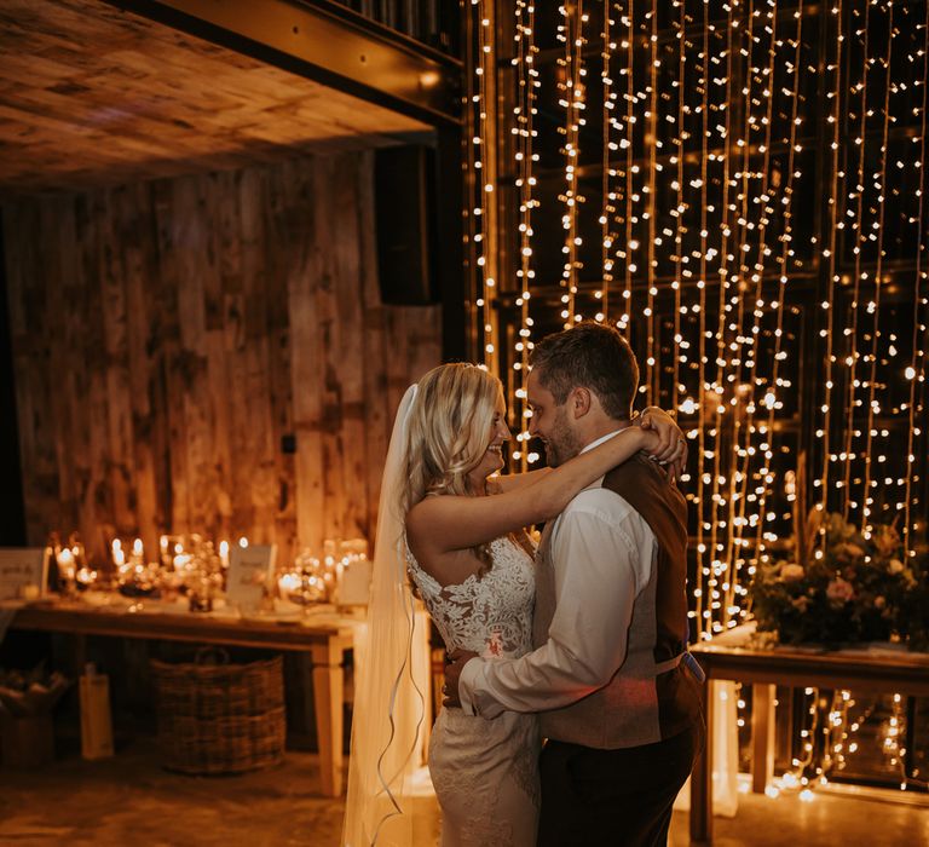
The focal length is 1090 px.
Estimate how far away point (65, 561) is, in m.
5.191
